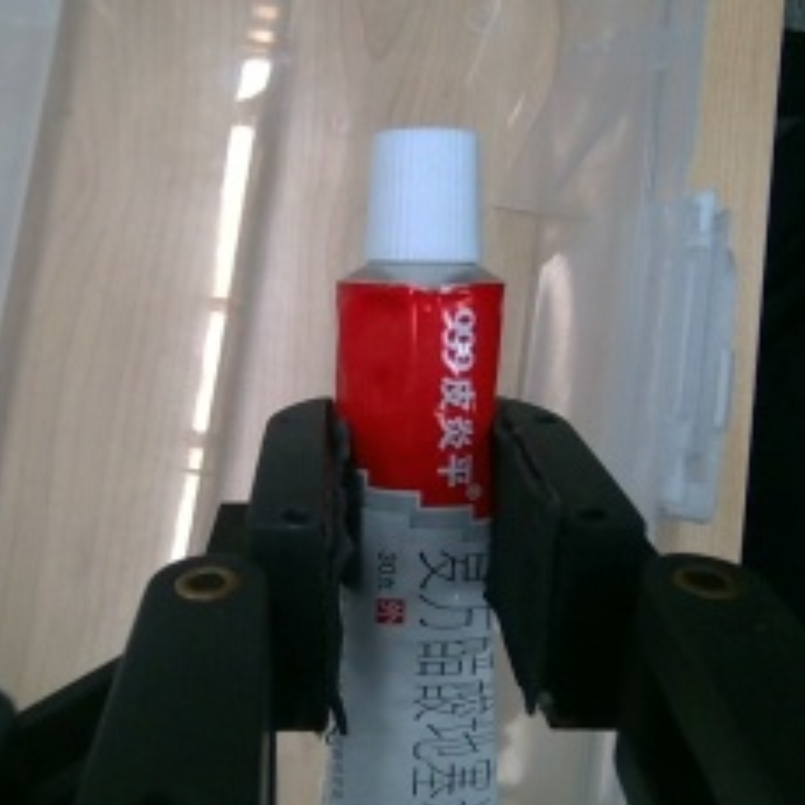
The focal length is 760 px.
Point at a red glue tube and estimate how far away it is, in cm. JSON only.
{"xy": [411, 771], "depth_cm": 10.3}
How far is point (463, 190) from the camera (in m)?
0.102
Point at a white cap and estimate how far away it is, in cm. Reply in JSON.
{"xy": [421, 183], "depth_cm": 9.9}
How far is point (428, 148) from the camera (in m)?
0.098
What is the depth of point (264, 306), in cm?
24.7
